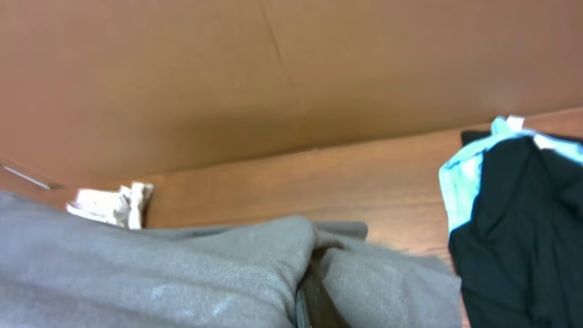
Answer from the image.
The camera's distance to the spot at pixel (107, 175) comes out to 87 cm.
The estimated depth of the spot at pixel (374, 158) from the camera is 68 cm.
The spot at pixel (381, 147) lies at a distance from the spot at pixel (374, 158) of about 3 cm.
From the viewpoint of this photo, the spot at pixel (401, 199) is 60 cm away.
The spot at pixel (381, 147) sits 69 cm from the camera.
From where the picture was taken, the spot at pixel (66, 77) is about 56 cm away.
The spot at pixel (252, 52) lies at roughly 51 cm from the camera.
